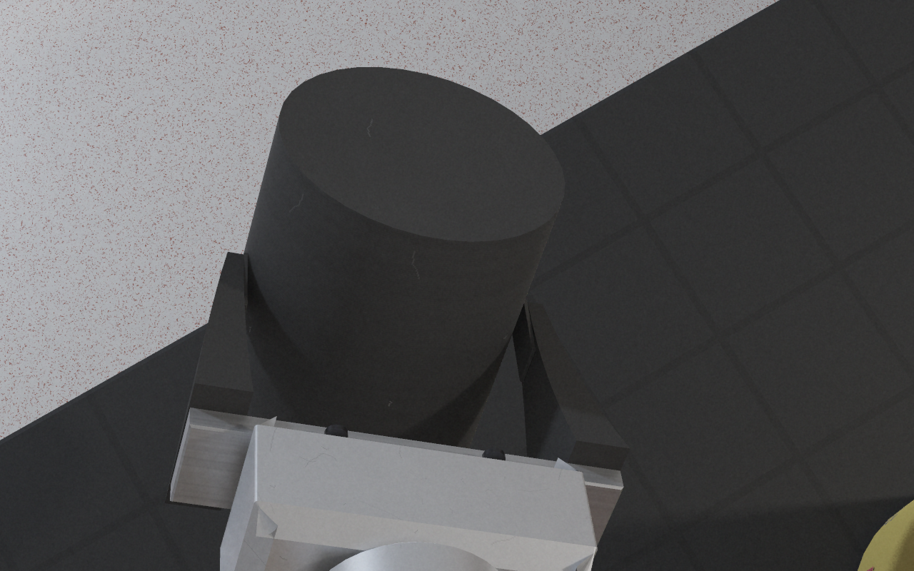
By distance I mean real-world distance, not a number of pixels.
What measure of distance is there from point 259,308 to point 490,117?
73mm

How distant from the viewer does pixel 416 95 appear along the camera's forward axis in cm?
45.0

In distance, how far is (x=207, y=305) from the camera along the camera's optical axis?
1.328 m

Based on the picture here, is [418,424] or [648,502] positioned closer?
[418,424]

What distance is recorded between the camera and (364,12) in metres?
1.389

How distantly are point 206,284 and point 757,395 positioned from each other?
0.800 meters

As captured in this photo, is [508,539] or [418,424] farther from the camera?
[418,424]

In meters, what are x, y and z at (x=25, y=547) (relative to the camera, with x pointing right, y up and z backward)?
(-0.131, -0.080, -0.570)

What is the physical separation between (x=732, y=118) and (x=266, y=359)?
0.226 m

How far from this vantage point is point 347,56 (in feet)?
4.527

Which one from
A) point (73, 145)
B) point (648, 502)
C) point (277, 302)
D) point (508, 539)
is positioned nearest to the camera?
point (508, 539)

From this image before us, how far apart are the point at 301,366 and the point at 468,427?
0.049m

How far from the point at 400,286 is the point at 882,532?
0.673 feet

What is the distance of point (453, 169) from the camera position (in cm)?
42.9

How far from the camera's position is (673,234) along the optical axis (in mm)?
596

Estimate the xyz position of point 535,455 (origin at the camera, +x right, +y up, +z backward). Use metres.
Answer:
(0.018, -0.039, -0.429)

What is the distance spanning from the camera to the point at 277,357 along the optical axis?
1.431 feet

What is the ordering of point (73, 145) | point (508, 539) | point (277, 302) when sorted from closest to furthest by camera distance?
point (508, 539) < point (277, 302) < point (73, 145)

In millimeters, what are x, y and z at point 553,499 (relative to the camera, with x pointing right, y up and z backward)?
(20, -44, -382)

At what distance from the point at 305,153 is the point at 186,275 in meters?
0.930

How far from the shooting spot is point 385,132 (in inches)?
17.08

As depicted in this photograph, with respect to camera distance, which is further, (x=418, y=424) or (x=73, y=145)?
(x=73, y=145)

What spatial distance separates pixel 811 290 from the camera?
0.590m
